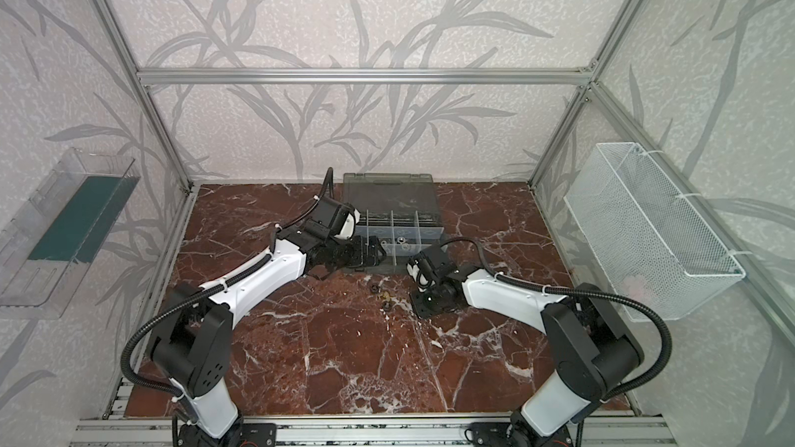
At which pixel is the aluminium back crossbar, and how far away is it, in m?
(376, 76), 0.990 m
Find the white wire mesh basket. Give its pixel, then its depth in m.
(672, 271), 0.614 m
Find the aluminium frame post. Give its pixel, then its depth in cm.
(557, 138), 111.4 cm
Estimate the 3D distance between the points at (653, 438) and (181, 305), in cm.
98.0
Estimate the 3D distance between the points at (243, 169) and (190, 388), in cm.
87.7
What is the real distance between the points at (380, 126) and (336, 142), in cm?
14.9
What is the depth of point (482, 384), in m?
0.837
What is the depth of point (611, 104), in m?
0.906
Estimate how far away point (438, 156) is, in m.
1.216
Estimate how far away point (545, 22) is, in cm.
88.9
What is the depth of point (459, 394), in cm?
81.9
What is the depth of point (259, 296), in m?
0.546
